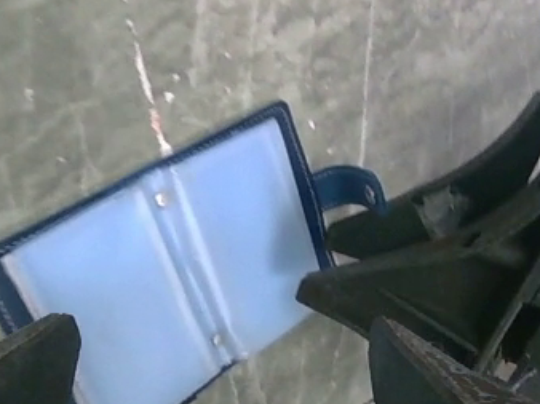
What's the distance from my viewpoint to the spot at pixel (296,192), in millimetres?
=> Around 308 millimetres.
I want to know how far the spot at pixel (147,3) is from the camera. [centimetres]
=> Close to 25.9 centimetres.
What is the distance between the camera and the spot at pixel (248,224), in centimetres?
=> Close to 29.1 centimetres.
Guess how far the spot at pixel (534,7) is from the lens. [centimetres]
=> I'd estimate 43.6 centimetres.
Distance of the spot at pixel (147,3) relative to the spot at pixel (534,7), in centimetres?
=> ~29.2 centimetres
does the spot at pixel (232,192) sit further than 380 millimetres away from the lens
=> no
